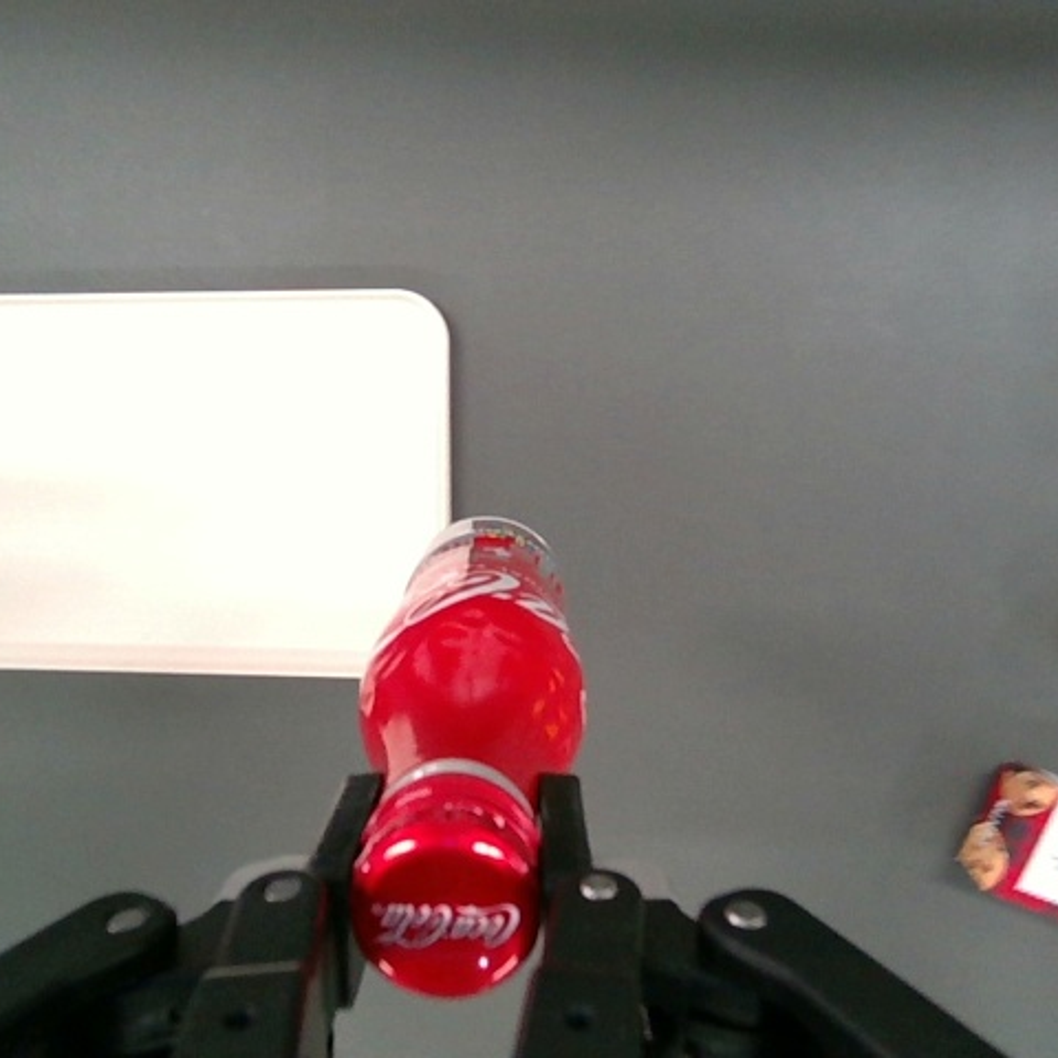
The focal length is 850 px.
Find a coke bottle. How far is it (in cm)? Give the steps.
Location: (472, 684)
Endpoints: (366, 753), (571, 760)
Span in pixels = √((571 - 366)² + (760 - 753)²) = 205 px
Actual span ≈ 4.2 cm
Distance from the camera = focal length × actual span / span in pixels = 850 × 4.2 / 205 = 17.4 cm
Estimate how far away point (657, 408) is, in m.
0.573
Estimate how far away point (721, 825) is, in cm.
60.7
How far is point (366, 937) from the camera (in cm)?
12.3
